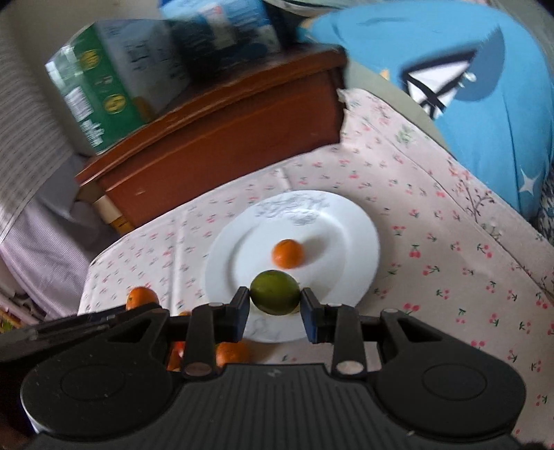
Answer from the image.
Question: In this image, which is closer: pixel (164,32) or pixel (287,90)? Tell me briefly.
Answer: It looks like pixel (287,90) is nearer.

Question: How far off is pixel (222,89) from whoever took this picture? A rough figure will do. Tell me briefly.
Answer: 0.32 m or so.

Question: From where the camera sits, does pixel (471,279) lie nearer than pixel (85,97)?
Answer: Yes.

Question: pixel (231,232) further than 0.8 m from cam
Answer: No.

